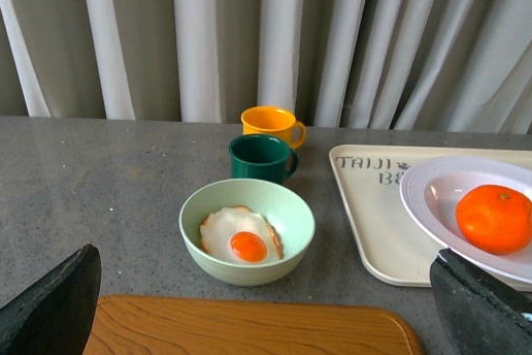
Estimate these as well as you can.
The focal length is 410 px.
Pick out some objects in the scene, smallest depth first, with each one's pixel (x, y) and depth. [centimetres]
- fried egg: [237, 234]; 41.1 cm
- light green bowl: [292, 217]; 42.0 cm
- green mug: [266, 157]; 51.0 cm
- yellow mug: [275, 121]; 60.0 cm

